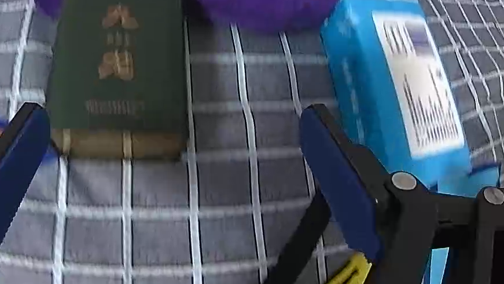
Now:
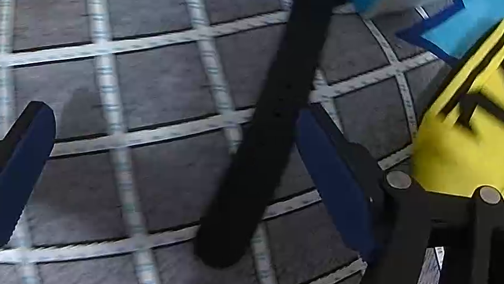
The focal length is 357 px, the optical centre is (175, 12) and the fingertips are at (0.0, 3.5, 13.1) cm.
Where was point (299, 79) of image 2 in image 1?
[306, 245]
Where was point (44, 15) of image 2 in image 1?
[155, 185]
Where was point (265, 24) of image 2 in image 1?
[295, 206]
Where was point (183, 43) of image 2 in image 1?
[244, 217]
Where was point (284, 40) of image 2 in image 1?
[303, 219]
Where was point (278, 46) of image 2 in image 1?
[299, 223]
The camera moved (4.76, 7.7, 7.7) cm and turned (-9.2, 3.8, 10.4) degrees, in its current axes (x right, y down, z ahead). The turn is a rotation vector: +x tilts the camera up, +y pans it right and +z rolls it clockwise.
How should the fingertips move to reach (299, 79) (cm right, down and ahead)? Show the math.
Same point in image 1: (306, 245)
Lens distortion: too large to triangulate
Estimated depth ~ 14.3 cm
Right of the camera ~ 5.2 cm
Down from the camera ~ 2.9 cm
Offset = (right, down, depth) - fingertips = (5.2, 2.9, 14.3) - (0.0, 3.5, 13.1) = (5.2, -0.6, 1.2) cm
Is that point where the fingertips would close? no
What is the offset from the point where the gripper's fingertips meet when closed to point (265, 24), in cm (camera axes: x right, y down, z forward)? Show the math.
Same point in image 1: (295, 206)
Lens distortion: too large to triangulate
Estimated depth ~ 15.6 cm
Right of the camera = (x - centre x) * depth / focal length = (265 - 175) * 15.6 / 357 = 3.9 cm
Down from the camera = (y - centre y) * depth / focal length = (24 - 12) * 15.6 / 357 = 0.5 cm
Offset = (right, down, depth) - fingertips = (3.9, 0.5, 15.6) - (0.0, 3.5, 13.1) = (3.9, -3.0, 2.5) cm
Is that point where the fingertips would close? no
